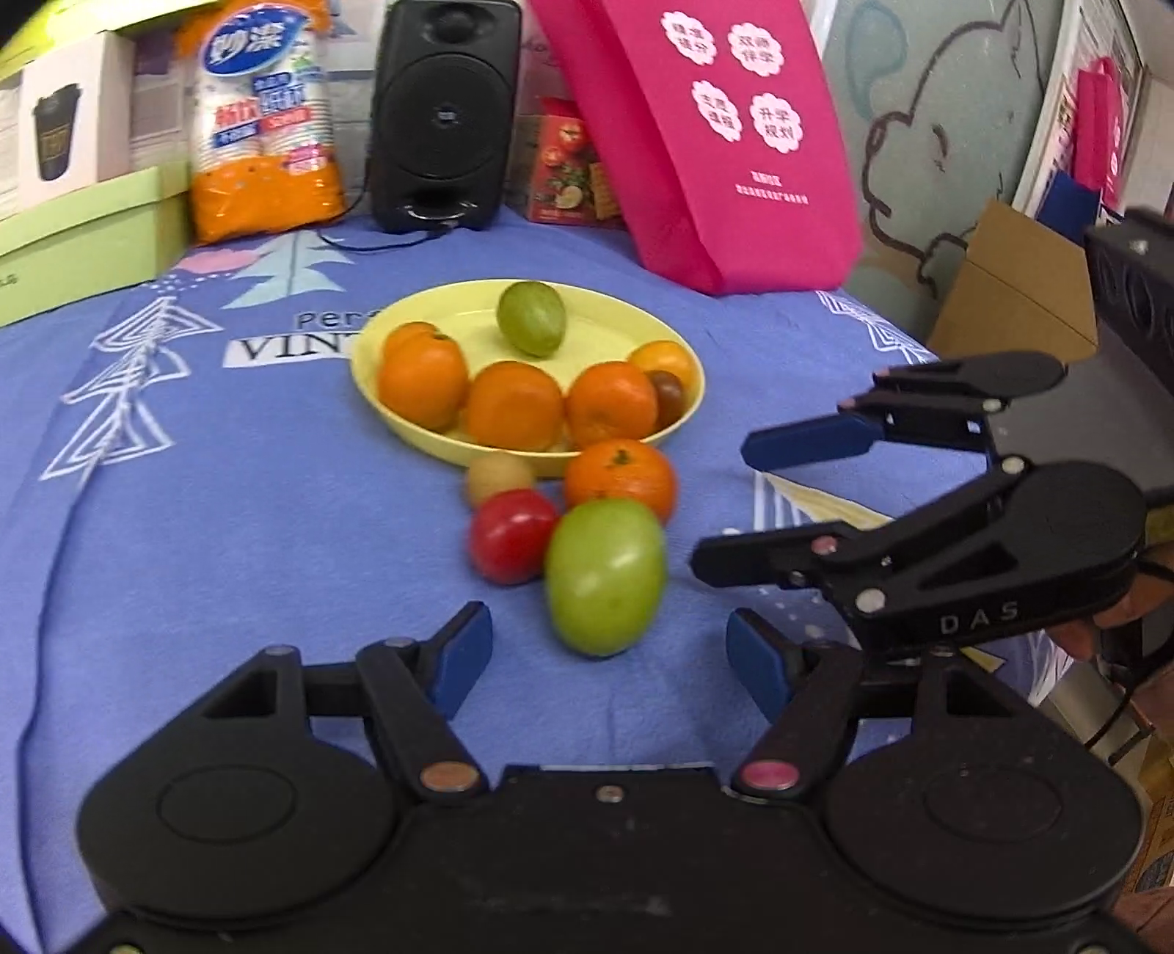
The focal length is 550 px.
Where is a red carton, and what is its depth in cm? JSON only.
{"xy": [566, 166], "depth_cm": 46.2}
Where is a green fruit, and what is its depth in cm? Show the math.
Position in the image: (530, 318)
Endpoints: (496, 320), (567, 320)
Apparent size = 567 - 496 = 71 px
Physical size ~ 4.0 cm
Depth = focal length * physical size / apparent size = 550 * 4.0 / 71 = 31.0 cm
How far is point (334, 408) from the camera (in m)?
0.23
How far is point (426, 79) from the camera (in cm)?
34.8
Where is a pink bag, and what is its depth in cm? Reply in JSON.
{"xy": [720, 125], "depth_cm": 43.5}
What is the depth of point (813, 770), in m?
0.06
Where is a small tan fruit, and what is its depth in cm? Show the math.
Position in the image: (500, 478)
Endpoints: (465, 487), (530, 464)
Apparent size = sqrt((530 - 465)**2 + (487 - 464)**2) = 69 px
Physical size ~ 2.6 cm
Depth = focal length * physical size / apparent size = 550 * 2.6 / 69 = 20.7 cm
